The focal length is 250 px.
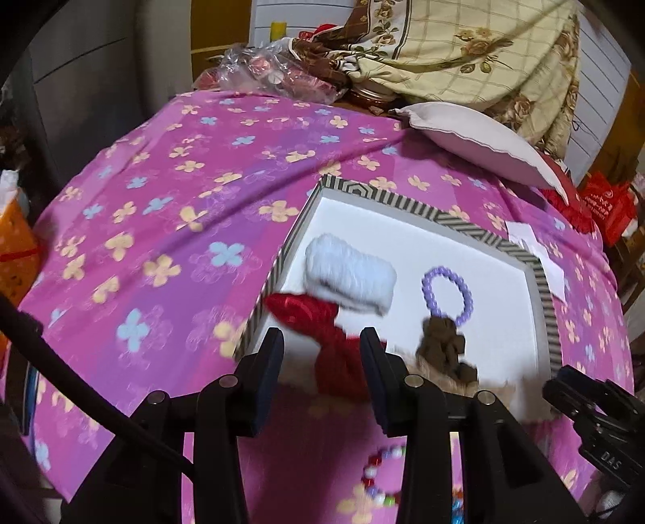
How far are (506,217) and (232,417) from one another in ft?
1.663

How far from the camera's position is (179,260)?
9.02 inches

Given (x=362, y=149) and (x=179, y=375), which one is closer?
(x=179, y=375)

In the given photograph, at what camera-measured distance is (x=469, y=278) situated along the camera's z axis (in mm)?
263

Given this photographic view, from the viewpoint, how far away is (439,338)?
19.4 centimetres

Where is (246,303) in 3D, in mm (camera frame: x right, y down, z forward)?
(-69, 30, 216)

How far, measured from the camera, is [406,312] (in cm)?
22.9

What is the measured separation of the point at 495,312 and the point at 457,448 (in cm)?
16.3

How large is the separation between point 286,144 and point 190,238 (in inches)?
9.86

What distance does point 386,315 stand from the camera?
225 millimetres

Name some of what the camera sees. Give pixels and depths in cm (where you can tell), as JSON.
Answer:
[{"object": "white fluffy scrunchie", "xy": [350, 278], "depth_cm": 19.6}, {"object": "purple bead bracelet", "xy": [446, 293]}, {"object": "red bow", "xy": [318, 323], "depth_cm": 19.0}, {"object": "brown bow", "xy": [441, 351], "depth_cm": 18.8}, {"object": "multicoloured bead bracelet", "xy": [381, 480]}]

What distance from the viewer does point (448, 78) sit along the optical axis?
1.837ft

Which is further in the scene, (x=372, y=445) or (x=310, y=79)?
(x=310, y=79)

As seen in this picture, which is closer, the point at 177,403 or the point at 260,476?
the point at 177,403

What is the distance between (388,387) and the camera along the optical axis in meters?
0.076

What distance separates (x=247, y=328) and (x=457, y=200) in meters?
0.378

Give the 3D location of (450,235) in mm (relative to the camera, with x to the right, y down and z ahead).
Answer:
(165, -46, 290)

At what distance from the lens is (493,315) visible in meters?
0.238
